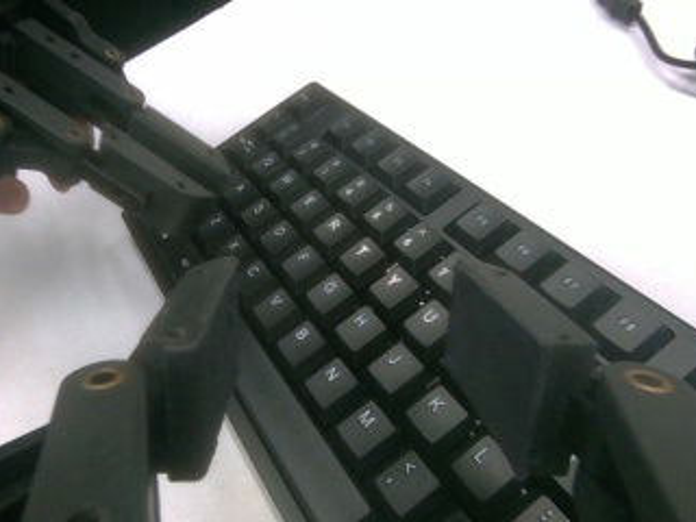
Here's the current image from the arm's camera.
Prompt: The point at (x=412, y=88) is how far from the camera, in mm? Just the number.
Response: 271

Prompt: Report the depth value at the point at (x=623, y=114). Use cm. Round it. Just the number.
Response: 23

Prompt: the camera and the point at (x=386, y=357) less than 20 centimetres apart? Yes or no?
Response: Yes

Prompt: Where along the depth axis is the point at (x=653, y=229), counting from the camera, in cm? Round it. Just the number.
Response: 19

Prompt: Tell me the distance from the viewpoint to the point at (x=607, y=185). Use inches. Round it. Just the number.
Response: 8

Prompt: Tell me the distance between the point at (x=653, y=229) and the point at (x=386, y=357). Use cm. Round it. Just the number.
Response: 12

